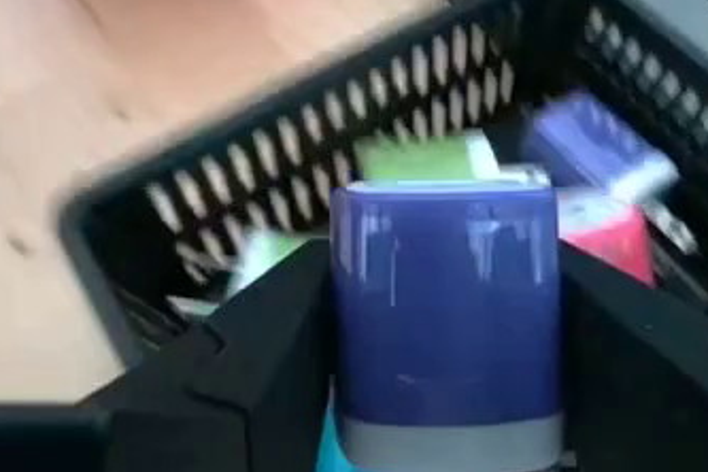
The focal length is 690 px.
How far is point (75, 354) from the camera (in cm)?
17.3
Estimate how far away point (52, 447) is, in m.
0.04
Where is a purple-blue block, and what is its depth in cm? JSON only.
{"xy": [441, 243], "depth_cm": 8.1}
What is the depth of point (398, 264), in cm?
8.2
